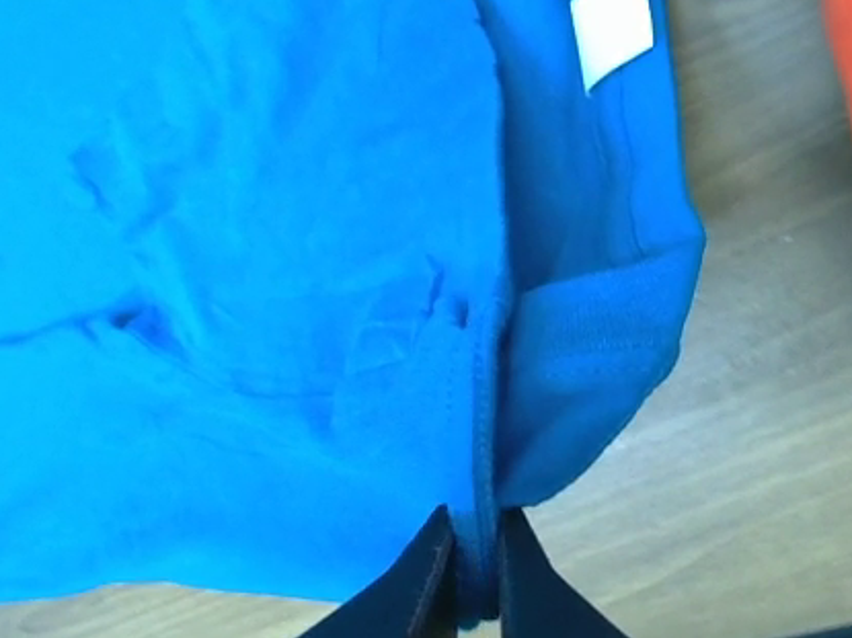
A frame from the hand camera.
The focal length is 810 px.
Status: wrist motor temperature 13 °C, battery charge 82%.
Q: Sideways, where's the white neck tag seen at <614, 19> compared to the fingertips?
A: right by 3.3 cm
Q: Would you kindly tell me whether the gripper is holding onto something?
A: Yes, the gripper is pinching part of the fabric.
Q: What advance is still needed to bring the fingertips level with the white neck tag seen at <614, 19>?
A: 12.4 cm
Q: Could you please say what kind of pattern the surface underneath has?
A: It has a streaky wood-grain pattern.
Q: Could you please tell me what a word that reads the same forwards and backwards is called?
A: A palindrome.
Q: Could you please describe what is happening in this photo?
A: A bright blue piece of fabric, which looks like a garment, is spread over a surface with a wood-grain look. Two dark gripper fingers at the bottom are pinching a stitched edge of it. A bit of something orange-red shows at the top right.
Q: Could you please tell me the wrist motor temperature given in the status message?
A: The wrist motor temperature is 13 °C.
